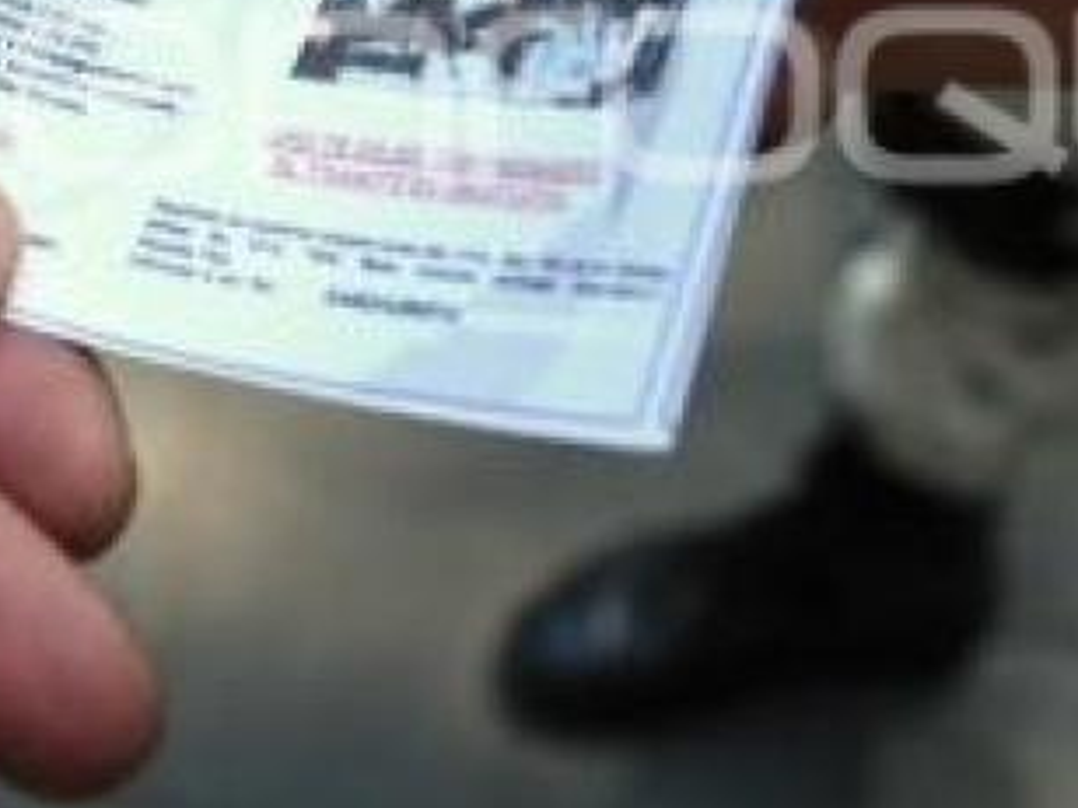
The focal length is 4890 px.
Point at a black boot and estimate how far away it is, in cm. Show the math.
Position in the image: (761, 603)
Edge pixels: (502, 676), (992, 536)
Span in pixels = √((992 − 502)² + (676 − 536)²) = 510 px
Real span ≈ 26.0 cm
Distance = focal length × real span ÷ span in pixels = 4890 × 26.0 ÷ 510 = 249.3 cm
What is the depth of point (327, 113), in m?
1.658
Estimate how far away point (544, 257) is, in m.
1.597
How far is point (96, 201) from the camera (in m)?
1.643
